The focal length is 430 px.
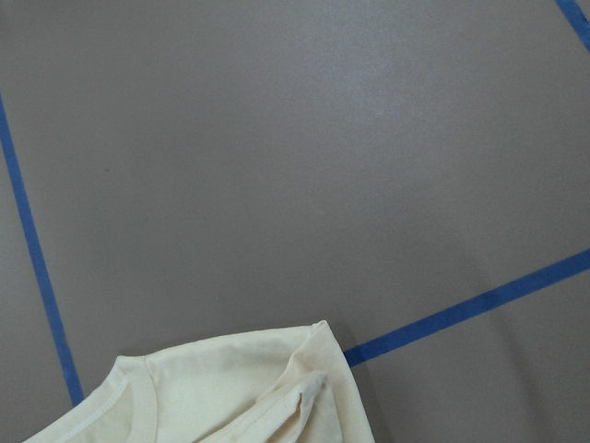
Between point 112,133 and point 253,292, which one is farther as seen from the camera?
point 112,133

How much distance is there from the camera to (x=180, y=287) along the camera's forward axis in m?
0.289

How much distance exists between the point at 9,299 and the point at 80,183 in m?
0.101

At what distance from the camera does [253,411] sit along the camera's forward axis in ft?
0.852

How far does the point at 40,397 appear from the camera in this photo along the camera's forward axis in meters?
0.298

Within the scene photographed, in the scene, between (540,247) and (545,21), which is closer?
(540,247)

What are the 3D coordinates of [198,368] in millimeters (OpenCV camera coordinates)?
(-63, 96, 276)

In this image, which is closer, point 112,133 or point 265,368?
point 265,368

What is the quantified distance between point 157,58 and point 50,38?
0.341ft

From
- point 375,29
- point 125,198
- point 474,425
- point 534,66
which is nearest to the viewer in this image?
point 474,425

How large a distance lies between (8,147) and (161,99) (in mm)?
136

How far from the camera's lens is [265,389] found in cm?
26.5

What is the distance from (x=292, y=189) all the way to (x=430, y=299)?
4.34 inches

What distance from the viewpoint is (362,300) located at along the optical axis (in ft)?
0.860

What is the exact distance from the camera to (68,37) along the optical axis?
34.5 centimetres

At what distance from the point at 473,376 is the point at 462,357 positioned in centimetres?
1.1

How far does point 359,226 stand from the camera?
26.9 centimetres

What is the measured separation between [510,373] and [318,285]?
119mm

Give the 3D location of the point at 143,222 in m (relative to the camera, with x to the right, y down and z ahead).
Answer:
(-0.109, 0.002, 0.303)

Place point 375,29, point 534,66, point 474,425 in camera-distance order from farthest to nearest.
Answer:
point 375,29, point 534,66, point 474,425

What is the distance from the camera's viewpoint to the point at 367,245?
0.875 ft

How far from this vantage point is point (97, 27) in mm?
341

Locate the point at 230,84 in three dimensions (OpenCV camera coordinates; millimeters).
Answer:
(-48, -97, 306)
